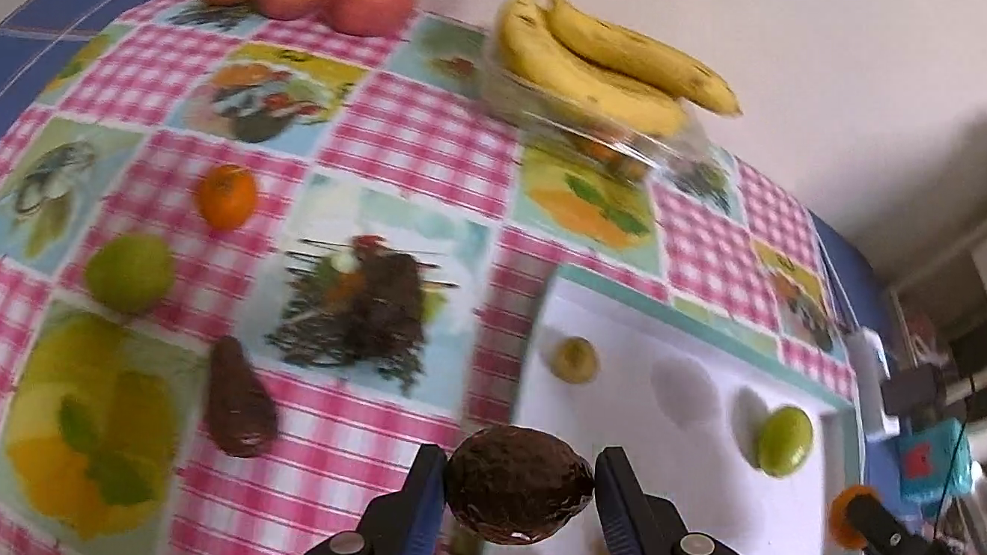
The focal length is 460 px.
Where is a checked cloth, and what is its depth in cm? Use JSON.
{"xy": [402, 139], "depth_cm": 27.2}
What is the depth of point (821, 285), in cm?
42.7
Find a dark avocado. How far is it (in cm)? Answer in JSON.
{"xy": [518, 482], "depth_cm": 10.1}
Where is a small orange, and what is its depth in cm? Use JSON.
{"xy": [227, 195], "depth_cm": 18.9}
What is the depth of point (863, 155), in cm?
41.3
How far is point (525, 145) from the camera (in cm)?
32.0
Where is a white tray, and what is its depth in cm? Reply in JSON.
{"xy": [689, 334], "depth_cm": 27.6}
